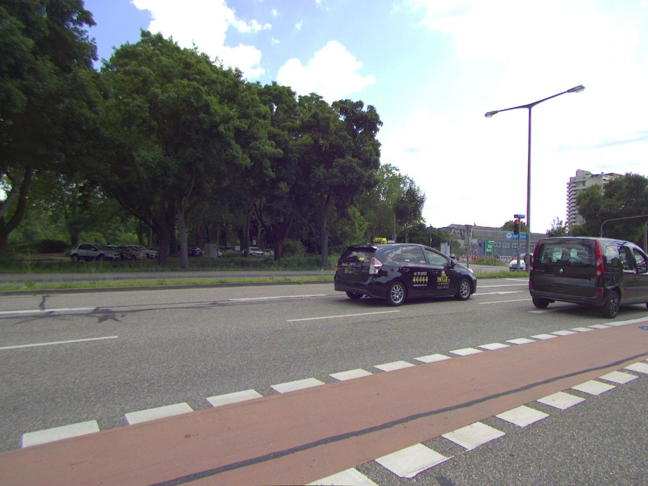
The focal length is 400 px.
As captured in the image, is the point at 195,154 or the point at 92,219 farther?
the point at 92,219

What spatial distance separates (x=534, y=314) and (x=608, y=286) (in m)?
2.20

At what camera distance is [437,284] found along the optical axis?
11099 millimetres

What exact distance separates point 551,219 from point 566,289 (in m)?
61.6

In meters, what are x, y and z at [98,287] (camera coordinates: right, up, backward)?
(-6.47, -1.22, -11.19)

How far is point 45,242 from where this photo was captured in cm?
5623

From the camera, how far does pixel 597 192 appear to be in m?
53.8

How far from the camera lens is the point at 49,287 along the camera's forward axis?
10.5 m

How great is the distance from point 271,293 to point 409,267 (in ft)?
12.9

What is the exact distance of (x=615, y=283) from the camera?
9.59 m

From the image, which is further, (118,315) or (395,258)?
(395,258)

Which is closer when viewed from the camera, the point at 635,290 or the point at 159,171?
the point at 635,290

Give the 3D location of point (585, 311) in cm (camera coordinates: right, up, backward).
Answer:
(622, -157, -974)

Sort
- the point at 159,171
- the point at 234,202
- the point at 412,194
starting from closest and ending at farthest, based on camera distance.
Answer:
the point at 159,171 < the point at 234,202 < the point at 412,194

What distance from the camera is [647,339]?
6815 millimetres

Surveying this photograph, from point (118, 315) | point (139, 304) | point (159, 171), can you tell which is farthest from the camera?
point (159, 171)

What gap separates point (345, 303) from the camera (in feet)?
32.1

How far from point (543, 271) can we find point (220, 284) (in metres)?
9.41

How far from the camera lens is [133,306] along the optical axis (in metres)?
8.54

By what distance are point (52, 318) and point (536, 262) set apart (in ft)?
34.9

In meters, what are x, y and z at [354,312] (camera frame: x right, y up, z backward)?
(0.64, -1.42, -8.52)

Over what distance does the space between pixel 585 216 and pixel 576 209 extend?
1.55 m

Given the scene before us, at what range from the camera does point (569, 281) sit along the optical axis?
9.42 meters
